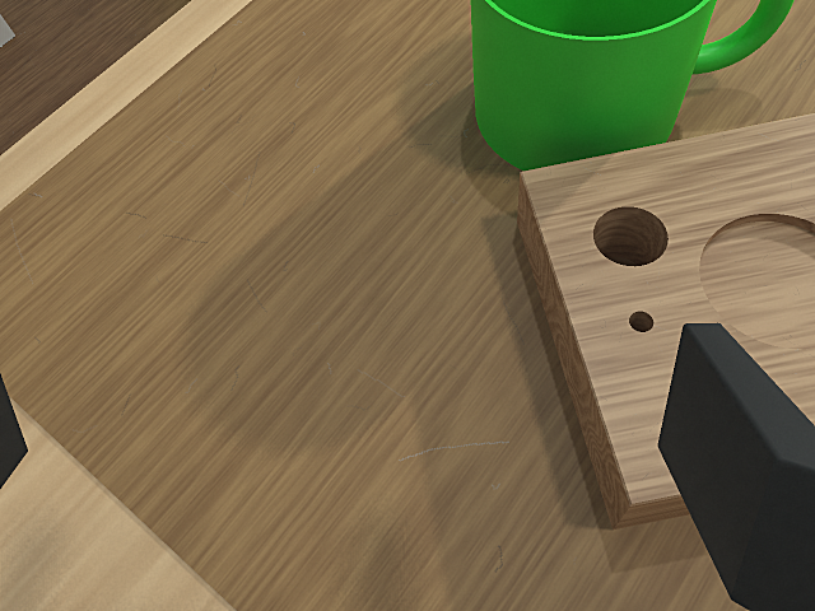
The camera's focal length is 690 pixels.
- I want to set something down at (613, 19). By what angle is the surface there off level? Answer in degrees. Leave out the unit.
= 89
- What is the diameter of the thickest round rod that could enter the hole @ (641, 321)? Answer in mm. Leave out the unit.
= 6
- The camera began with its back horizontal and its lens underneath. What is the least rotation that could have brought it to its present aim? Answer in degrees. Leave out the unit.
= 30
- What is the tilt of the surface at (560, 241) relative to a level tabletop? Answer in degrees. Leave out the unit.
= 0
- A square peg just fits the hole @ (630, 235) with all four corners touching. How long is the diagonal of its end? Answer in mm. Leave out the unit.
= 21
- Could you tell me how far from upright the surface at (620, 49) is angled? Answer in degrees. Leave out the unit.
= 0
